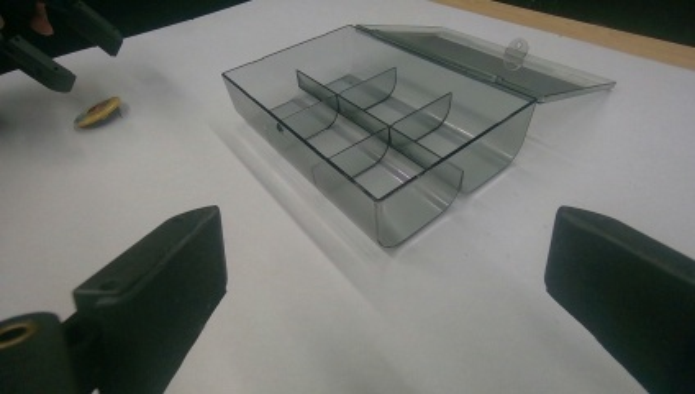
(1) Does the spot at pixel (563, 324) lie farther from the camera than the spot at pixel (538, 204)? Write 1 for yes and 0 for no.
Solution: 0
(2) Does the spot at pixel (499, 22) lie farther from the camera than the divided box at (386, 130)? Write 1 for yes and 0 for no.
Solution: 1
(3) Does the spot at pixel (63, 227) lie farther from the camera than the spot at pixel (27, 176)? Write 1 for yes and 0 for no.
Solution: 0
